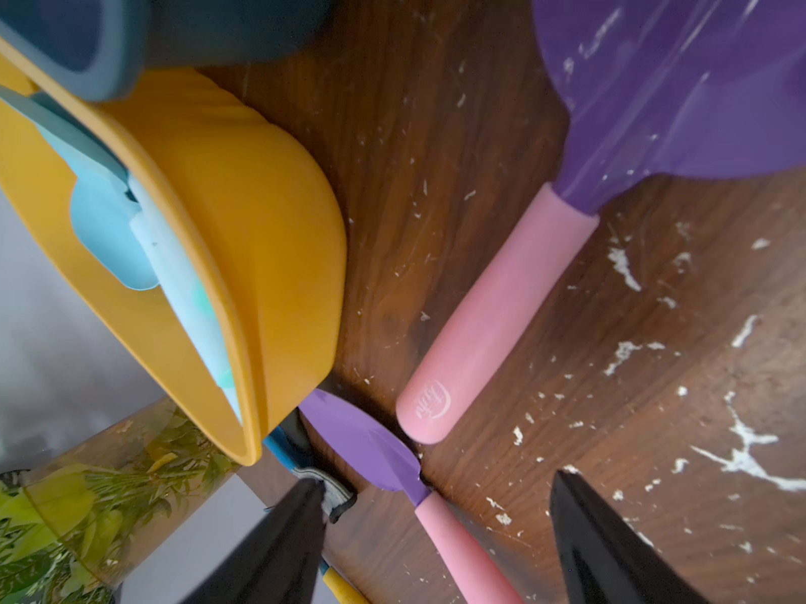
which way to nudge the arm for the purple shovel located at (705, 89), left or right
Right for the purple shovel located at (705, 89).
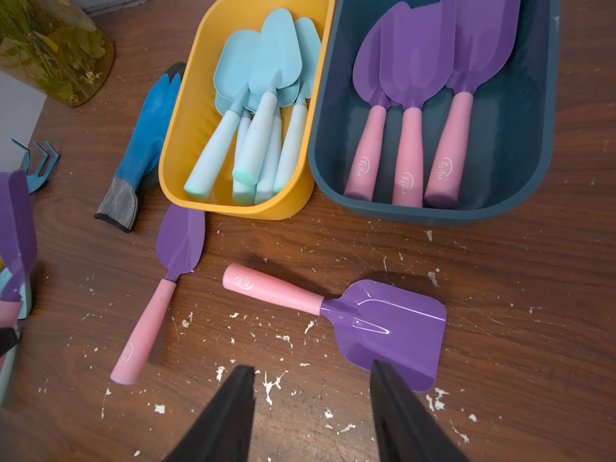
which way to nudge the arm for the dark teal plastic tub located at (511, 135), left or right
Right for the dark teal plastic tub located at (511, 135).
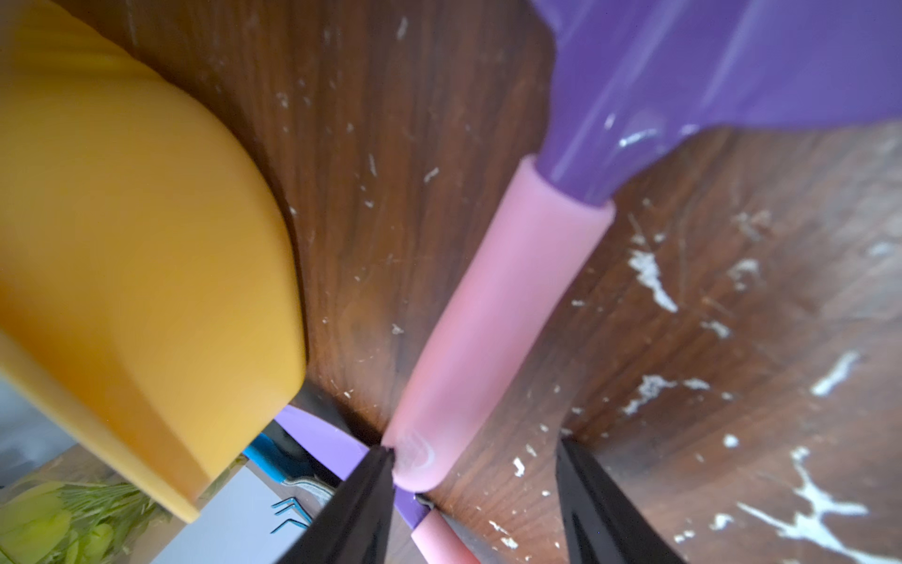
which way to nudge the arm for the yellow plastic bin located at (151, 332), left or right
Left for the yellow plastic bin located at (151, 332).
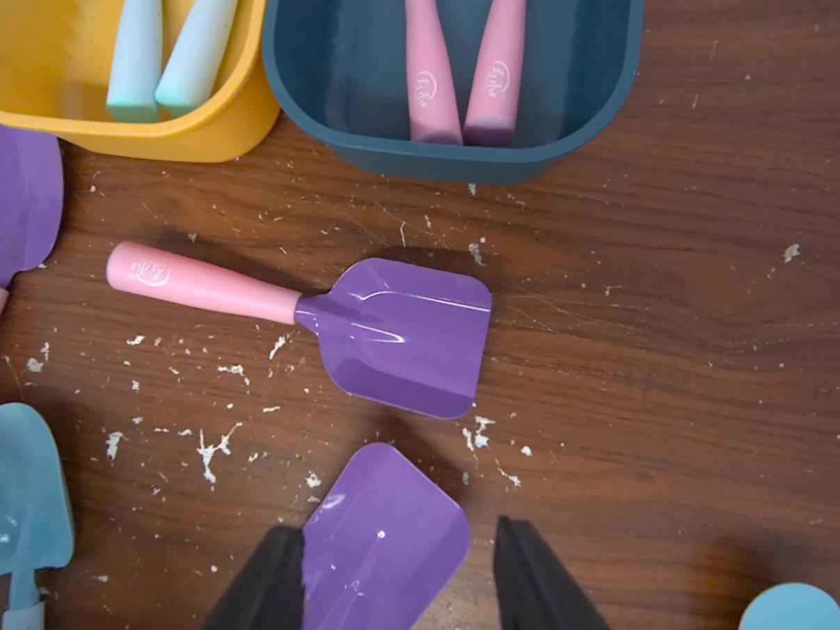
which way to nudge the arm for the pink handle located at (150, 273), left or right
Left for the pink handle located at (150, 273).
